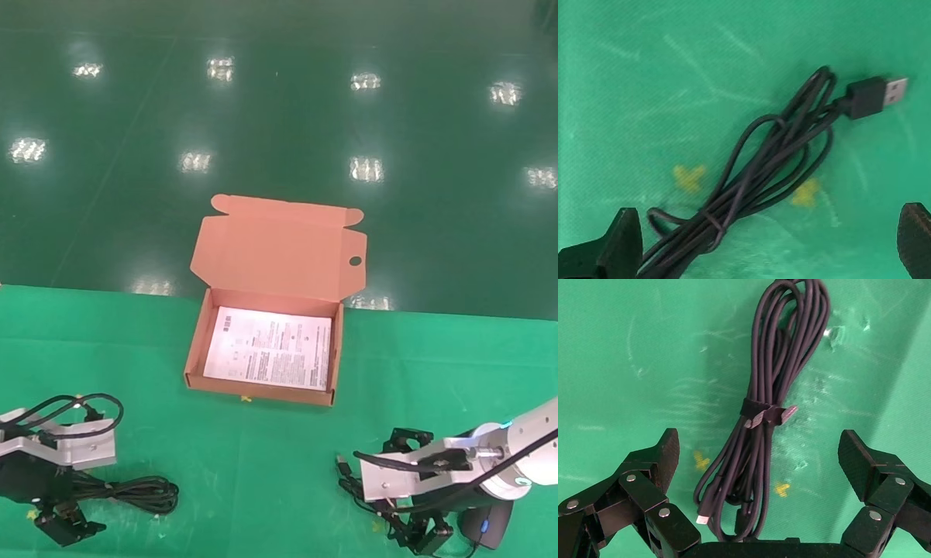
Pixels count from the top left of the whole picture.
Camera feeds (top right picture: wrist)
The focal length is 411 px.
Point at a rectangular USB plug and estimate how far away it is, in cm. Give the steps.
Pixel: (877, 93)
Endpoints: (871, 78), (881, 111)
Size in pixels = √((881 - 871)² + (111 - 78)²) = 34 px
Actual size ≈ 1.6 cm
Distance = focal length × actual size / size in pixels = 411 × 1.6 / 34 = 19.3 cm
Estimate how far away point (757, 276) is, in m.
0.20
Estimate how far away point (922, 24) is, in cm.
19.1
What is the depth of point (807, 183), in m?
0.20
